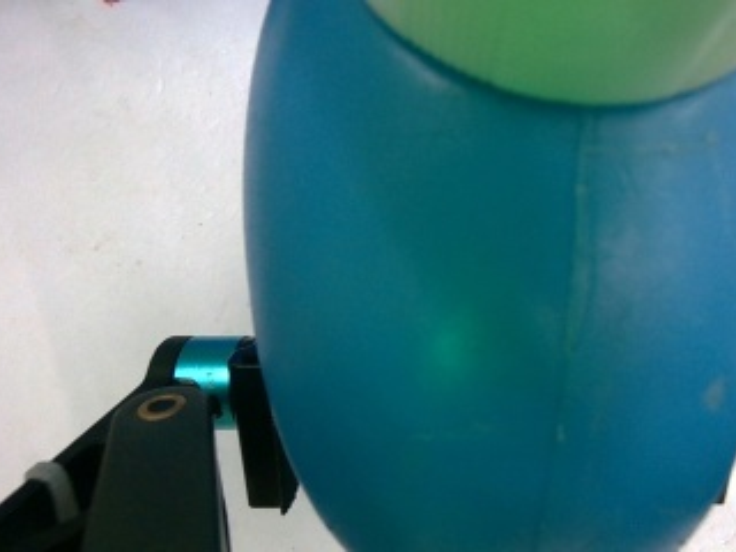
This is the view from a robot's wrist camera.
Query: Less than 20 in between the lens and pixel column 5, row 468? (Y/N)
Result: Y
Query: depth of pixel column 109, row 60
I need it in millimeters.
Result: approx. 263 mm
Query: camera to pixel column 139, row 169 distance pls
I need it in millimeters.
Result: approx. 239 mm
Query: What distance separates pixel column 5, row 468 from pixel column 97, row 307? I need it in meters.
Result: approx. 0.065 m
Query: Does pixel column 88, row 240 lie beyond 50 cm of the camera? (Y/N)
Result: N
